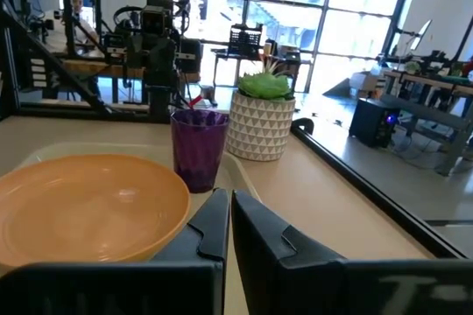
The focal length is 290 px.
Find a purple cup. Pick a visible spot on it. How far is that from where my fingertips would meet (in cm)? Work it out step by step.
Where the fingertips would meet: pixel (236, 206), depth ≈ 10.9 cm
Purple cup: pixel (207, 131), depth ≈ 40.9 cm
Ahead = object depth - fingertip depth = 40.9 - 10.9 = 30.0 cm
Right of the fingertips ≈ -1.3 cm
Down from the fingertips ≈ -5.6 cm
Total distance = √(ahead² + right² + down²) = √(30.0² + (-1.3)² + (-5.6)²) = 30.5 cm
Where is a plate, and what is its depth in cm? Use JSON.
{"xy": [81, 208], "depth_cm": 39.1}
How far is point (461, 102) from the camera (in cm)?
347.1
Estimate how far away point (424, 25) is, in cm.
431.0
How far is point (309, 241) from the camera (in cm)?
6.7
